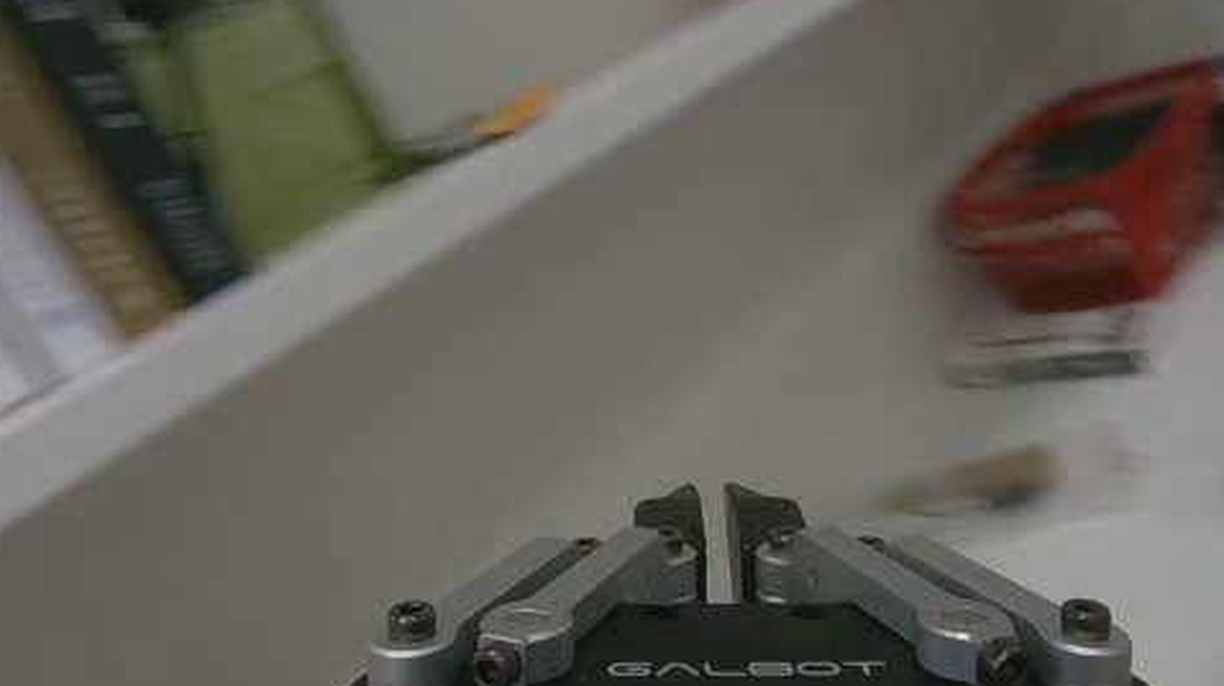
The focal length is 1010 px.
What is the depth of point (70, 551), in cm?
41.9
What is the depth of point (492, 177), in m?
0.296
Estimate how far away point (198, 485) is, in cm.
45.2
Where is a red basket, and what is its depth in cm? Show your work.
Position in the image: (1099, 239)
Edge pixels: (954, 233), (1212, 169)
Size in pixels = sqrt((1212 - 954)^2 + (233 - 169)^2) = 266 px
Real size: about 18.5 cm
Depth = focal length * real size / size in pixels = 1010 * 18.5 / 266 = 70.2 cm
